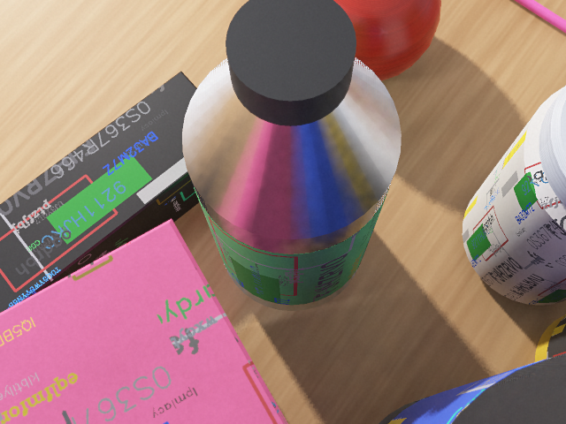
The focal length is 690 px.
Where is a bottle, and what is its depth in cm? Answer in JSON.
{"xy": [291, 152], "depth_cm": 17.7}
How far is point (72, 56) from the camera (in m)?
0.348
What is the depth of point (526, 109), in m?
0.335
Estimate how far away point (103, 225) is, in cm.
28.2
